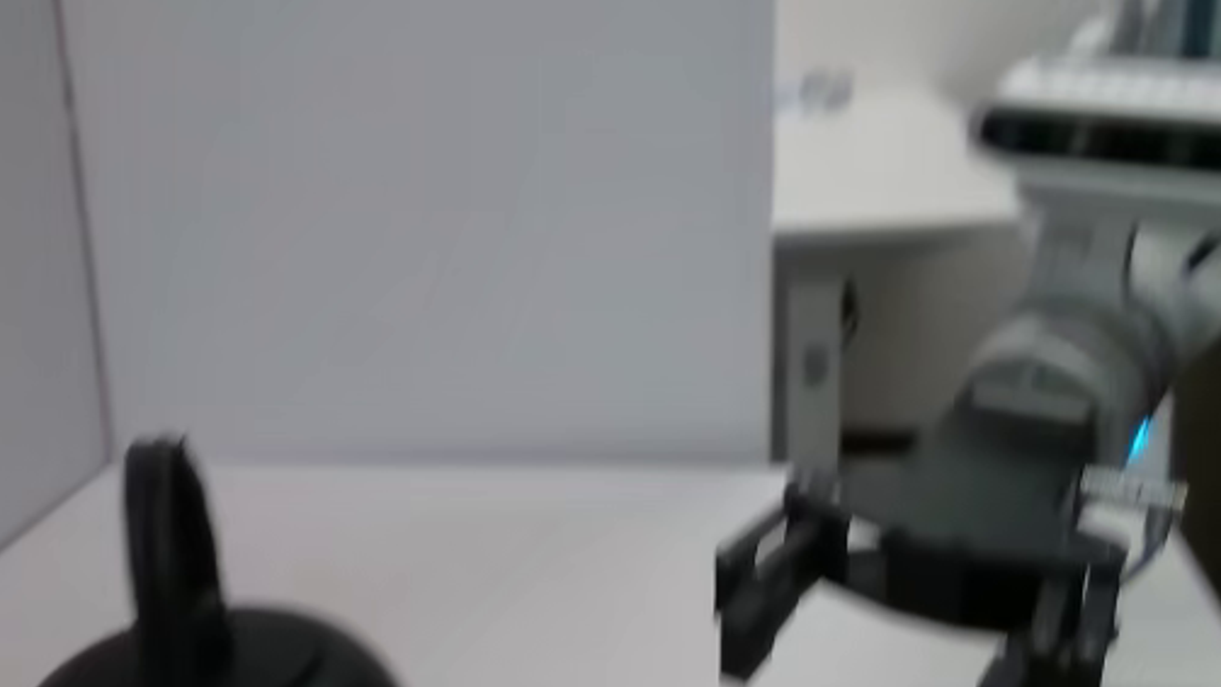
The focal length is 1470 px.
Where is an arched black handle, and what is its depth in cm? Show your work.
Position in the image: (173, 569)
Opposite edges: (137, 614), (224, 606)
Apparent size = √((224 - 137)² + (614 - 606)²) = 87 px
True size ≈ 2.7 cm
Distance = focal length · true size / apparent size = 1470 · 2.7 / 87 = 45.6 cm
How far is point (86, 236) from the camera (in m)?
0.876
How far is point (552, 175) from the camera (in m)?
0.828
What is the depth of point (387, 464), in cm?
89.0
